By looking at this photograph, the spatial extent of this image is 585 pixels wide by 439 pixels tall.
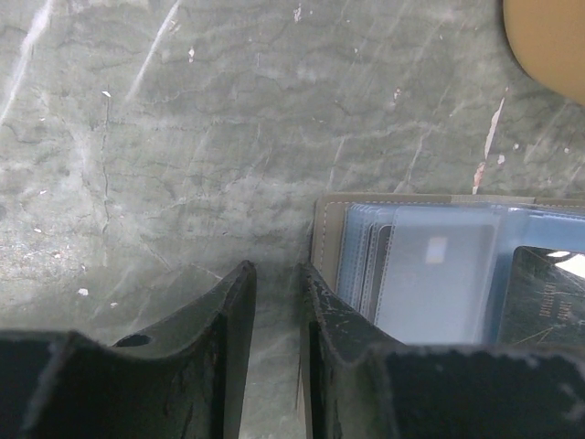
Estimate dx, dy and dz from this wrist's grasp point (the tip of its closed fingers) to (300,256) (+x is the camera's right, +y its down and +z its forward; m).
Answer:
(0.010, -0.004, 0.008)

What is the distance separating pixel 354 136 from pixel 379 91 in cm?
1.9

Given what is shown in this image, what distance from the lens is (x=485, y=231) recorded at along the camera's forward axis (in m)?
0.161

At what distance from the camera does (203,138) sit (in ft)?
0.446

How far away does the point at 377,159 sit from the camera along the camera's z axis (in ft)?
0.510

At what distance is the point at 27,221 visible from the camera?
12.8 centimetres

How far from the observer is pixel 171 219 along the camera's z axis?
0.459 feet

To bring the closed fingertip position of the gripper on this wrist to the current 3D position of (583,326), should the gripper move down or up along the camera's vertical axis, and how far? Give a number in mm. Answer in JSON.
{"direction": "down", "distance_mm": 23}

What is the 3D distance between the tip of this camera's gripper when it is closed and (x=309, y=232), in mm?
20

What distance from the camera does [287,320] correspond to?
16.3 cm

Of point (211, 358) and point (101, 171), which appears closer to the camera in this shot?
point (211, 358)

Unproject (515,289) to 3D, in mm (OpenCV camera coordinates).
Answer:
(92, 29, 162)

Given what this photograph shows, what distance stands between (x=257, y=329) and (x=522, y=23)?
151 millimetres

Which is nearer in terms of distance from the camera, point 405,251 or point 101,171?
point 101,171

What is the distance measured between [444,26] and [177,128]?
4.20 inches

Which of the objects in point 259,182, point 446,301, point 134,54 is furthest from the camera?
point 446,301

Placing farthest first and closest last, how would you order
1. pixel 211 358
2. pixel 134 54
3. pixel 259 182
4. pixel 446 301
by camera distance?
1. pixel 446 301
2. pixel 259 182
3. pixel 134 54
4. pixel 211 358

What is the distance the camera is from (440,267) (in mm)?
160

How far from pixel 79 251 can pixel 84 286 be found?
0.013 meters

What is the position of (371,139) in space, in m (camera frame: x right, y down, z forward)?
(0.031, -0.031, 0.153)

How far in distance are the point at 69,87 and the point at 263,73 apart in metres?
0.062

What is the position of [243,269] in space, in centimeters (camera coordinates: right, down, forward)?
(-1.6, 1.7, 13.3)

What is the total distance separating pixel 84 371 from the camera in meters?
0.037

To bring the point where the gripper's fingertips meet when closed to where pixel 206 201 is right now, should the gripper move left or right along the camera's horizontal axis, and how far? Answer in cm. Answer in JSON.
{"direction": "left", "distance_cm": 2.4}

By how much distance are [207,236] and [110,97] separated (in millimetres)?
56

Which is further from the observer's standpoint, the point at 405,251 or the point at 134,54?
the point at 405,251

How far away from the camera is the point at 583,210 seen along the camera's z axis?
19.2 centimetres
